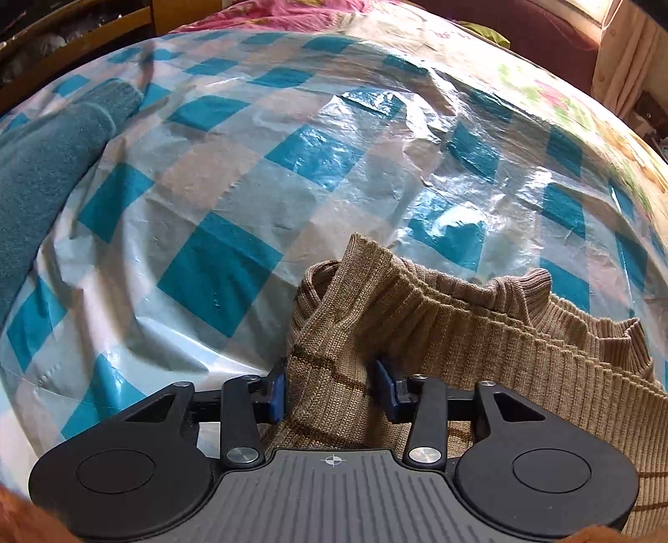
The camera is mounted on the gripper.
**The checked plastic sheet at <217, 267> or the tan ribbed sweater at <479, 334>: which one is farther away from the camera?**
the checked plastic sheet

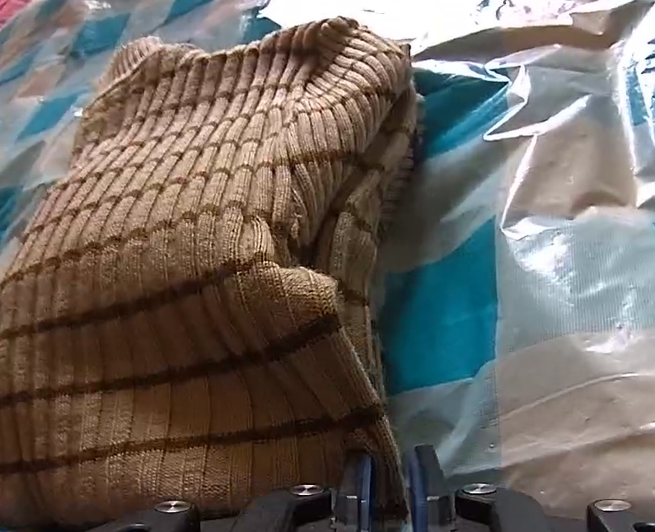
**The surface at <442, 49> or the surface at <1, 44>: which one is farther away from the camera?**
the surface at <1, 44>

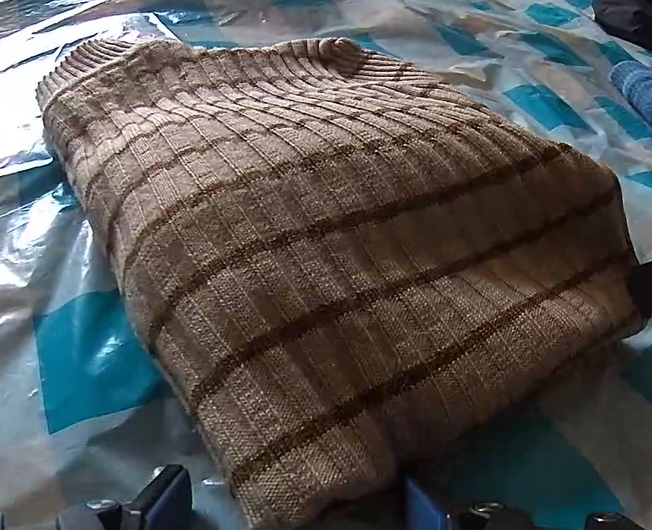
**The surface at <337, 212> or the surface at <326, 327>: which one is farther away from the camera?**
the surface at <337, 212>

